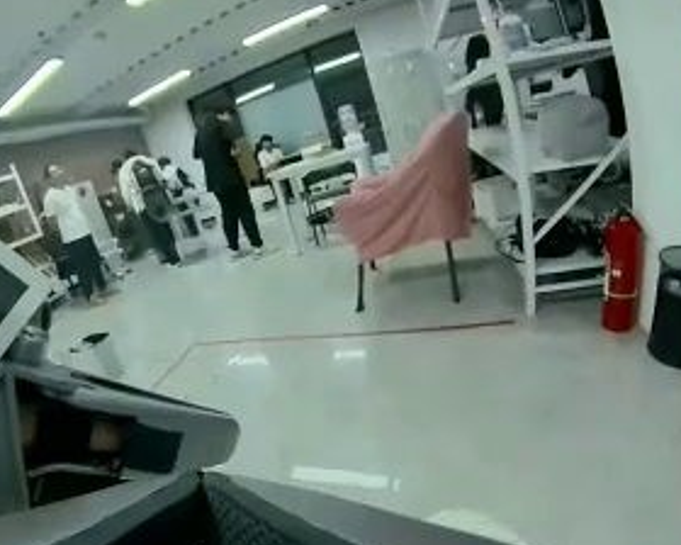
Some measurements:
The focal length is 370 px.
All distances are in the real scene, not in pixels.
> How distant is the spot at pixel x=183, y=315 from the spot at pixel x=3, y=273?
The distance is about 2.59 m.
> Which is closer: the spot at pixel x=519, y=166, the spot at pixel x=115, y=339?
Going with the spot at pixel x=519, y=166.
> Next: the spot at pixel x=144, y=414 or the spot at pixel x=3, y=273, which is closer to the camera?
The spot at pixel x=3, y=273 is nearer the lens.
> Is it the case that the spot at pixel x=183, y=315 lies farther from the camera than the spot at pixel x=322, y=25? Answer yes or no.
no
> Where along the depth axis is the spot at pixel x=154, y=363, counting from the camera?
Approximately 1.83 m.
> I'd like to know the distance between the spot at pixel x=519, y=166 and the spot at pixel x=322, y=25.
I'd say 4.80 m.
